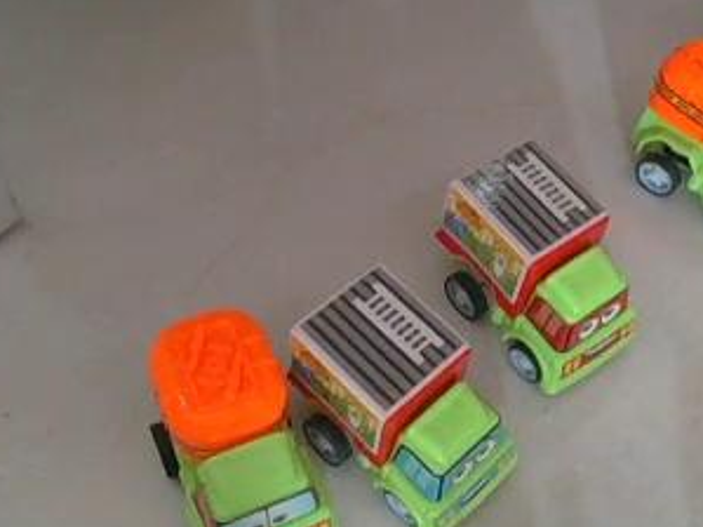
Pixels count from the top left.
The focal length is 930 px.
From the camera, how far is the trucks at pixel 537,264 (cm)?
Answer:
20.6 cm
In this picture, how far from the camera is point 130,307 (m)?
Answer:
0.237 m
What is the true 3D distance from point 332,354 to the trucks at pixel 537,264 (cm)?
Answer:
5.2 cm
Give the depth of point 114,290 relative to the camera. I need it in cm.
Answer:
24.0 cm
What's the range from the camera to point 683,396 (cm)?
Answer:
22.6 cm
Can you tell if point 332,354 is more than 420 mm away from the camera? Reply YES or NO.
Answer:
NO
